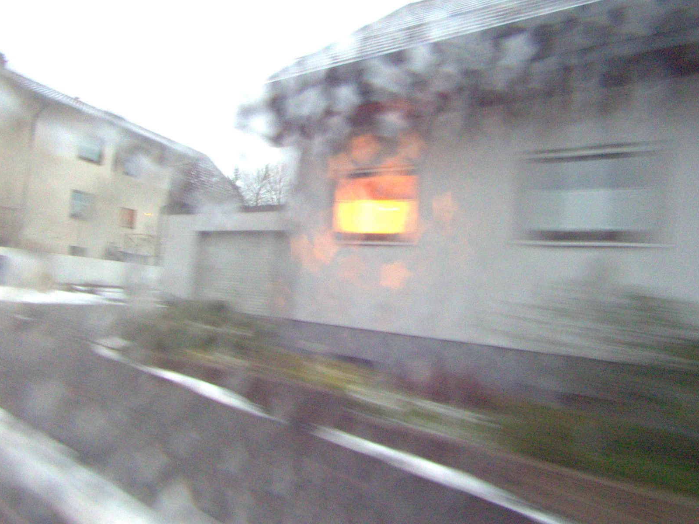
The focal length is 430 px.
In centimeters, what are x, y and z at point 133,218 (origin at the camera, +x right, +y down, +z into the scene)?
(-1242, -239, 2460)

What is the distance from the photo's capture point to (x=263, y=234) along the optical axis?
11.3 metres

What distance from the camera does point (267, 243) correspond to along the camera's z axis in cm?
1123

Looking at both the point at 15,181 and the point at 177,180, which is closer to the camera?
the point at 15,181

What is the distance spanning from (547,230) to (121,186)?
2429 cm

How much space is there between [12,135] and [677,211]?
24.3 metres

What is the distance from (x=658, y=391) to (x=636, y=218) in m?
2.49

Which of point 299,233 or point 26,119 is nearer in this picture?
point 299,233

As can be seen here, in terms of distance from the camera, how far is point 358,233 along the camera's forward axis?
6388 mm

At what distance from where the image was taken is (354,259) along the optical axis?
242 inches

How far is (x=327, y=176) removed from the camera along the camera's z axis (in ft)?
21.4

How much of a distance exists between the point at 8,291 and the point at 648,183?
11.1 meters

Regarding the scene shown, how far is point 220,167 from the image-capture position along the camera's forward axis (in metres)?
33.6

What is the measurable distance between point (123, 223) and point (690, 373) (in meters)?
26.2

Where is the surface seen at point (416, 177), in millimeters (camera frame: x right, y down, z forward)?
(888, -1076, 5816)

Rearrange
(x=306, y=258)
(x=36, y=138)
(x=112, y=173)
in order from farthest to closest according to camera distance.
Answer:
(x=112, y=173) → (x=36, y=138) → (x=306, y=258)

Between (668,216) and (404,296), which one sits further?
(404,296)

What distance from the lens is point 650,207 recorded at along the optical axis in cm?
451

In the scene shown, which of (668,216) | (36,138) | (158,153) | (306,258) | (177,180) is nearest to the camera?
(668,216)

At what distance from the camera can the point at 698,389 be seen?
9.51 ft

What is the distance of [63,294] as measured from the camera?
9620mm

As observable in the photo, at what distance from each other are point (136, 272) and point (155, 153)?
12099mm

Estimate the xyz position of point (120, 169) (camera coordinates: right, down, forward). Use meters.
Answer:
(-12.74, -4.95, 23.75)
